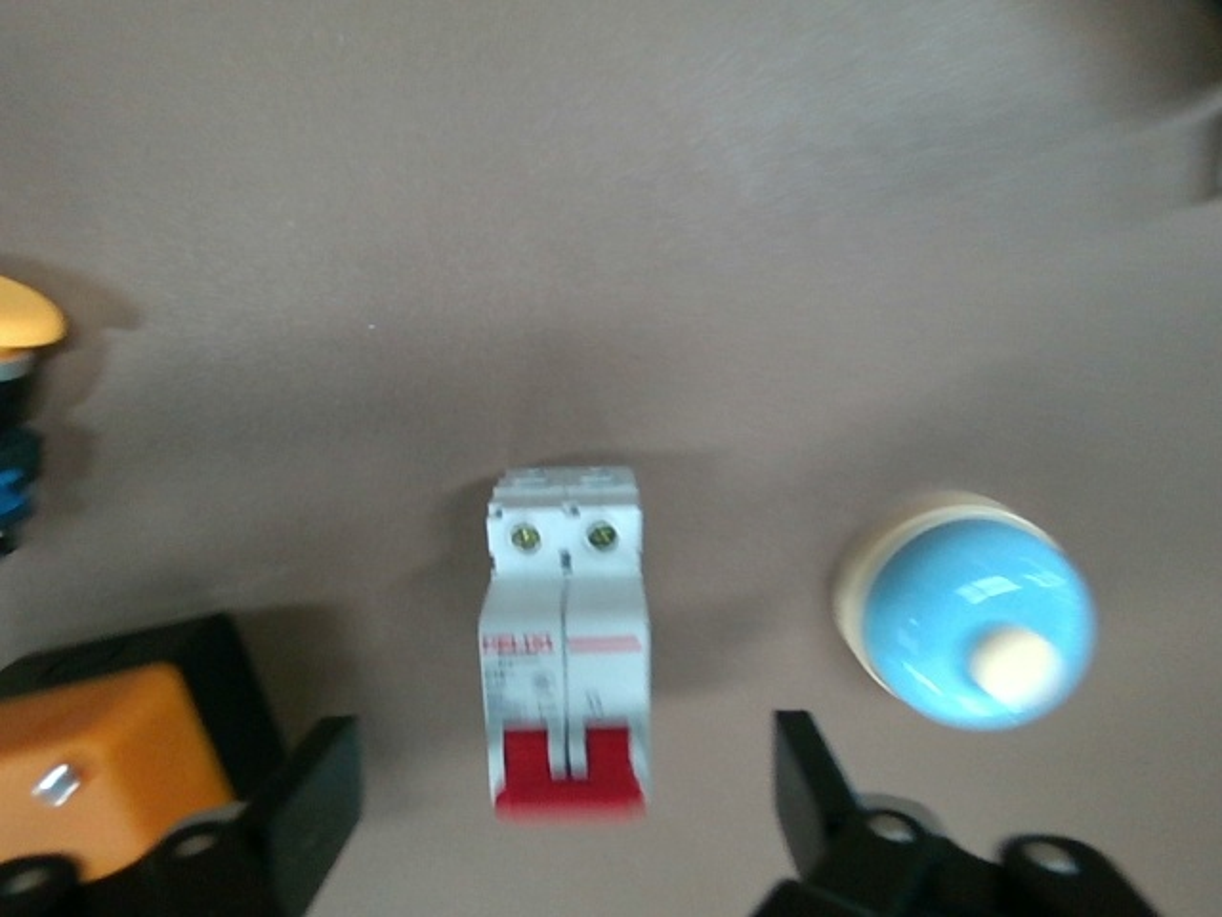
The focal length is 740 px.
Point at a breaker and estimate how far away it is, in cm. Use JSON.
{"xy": [564, 652], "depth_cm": 15.4}
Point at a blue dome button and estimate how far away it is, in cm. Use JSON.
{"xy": [965, 633], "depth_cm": 18.5}
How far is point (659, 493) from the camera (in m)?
0.213
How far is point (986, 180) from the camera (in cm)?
19.2
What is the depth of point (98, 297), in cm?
19.4
